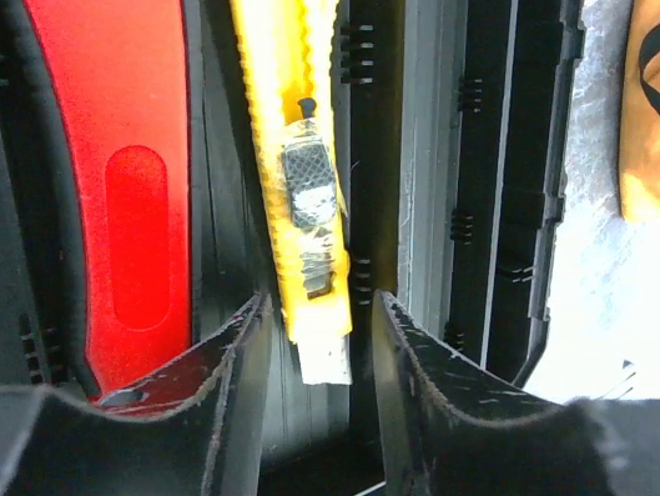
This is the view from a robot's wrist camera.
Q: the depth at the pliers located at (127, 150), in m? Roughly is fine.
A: ~0.10 metres
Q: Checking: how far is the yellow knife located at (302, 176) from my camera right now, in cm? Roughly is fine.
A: ~13 centimetres
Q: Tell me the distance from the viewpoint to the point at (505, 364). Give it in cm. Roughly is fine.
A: ~41 centimetres
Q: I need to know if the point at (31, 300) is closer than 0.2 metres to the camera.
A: Yes
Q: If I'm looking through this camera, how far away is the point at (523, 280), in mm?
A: ~384 millimetres
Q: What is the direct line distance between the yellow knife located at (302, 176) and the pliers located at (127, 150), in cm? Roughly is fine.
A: ~5 centimetres
